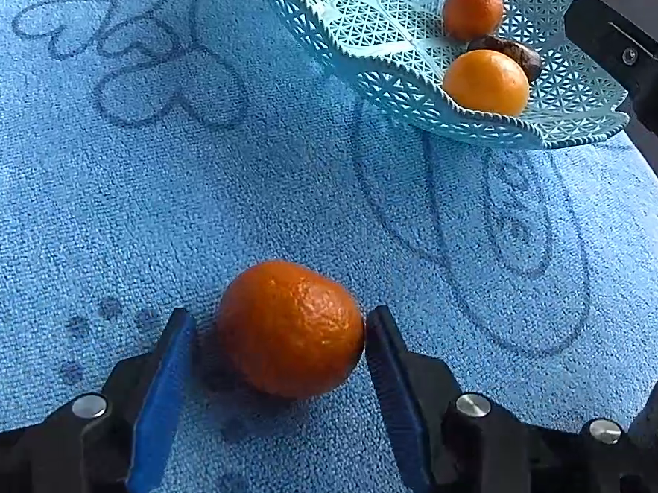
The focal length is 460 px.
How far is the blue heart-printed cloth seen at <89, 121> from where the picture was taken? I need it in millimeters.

161

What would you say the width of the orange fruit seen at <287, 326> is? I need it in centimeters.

3.8

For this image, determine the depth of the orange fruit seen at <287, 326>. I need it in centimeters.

10.6

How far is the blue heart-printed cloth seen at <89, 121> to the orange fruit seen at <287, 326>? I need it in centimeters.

11.0

